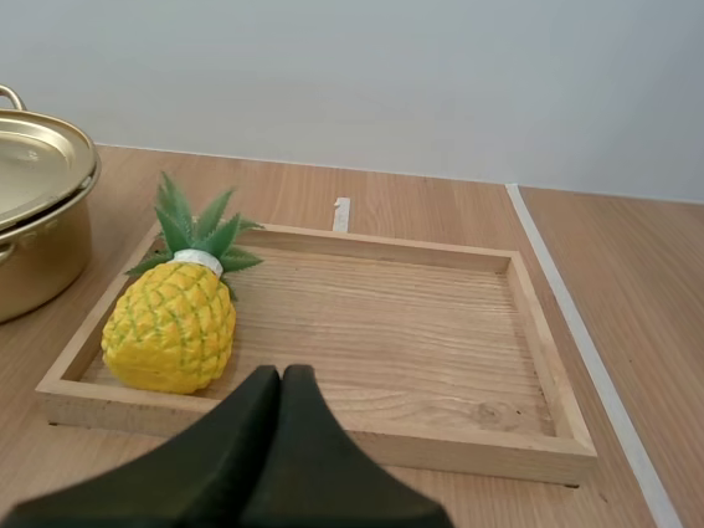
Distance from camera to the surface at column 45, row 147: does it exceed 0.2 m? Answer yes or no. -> yes
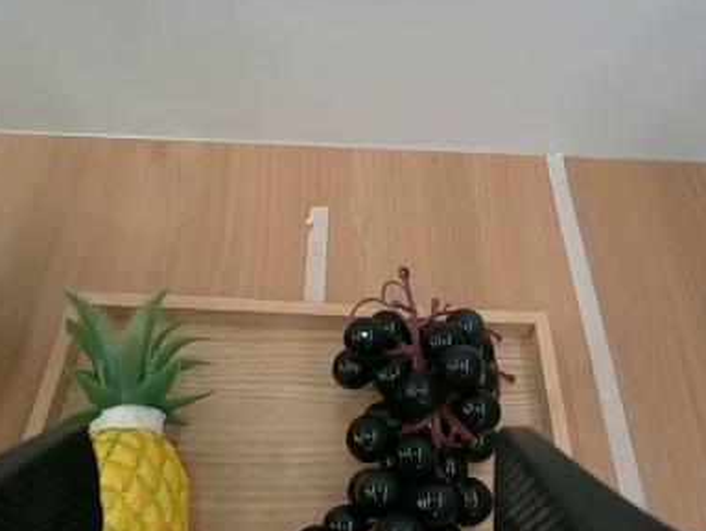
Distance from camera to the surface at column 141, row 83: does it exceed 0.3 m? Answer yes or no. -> yes
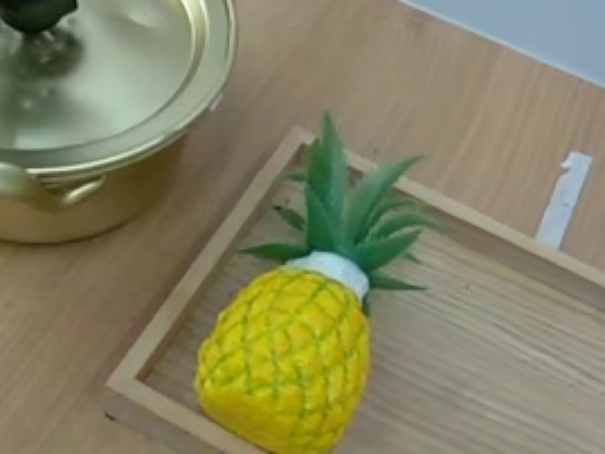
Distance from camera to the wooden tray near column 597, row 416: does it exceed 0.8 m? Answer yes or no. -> no
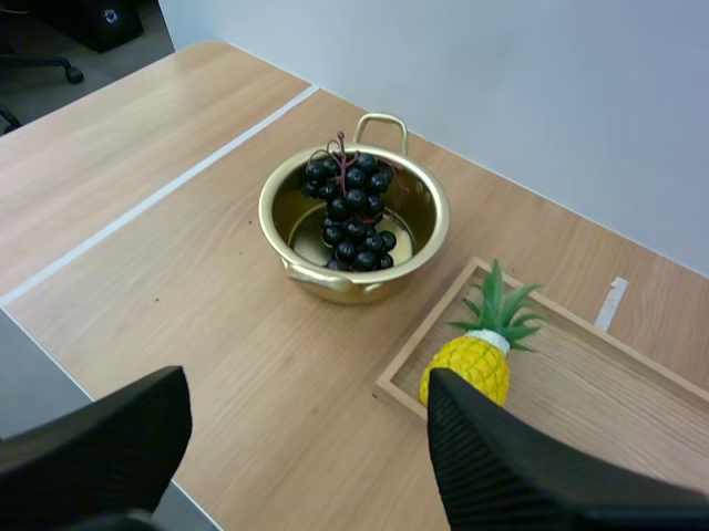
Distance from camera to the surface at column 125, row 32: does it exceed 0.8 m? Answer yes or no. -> yes
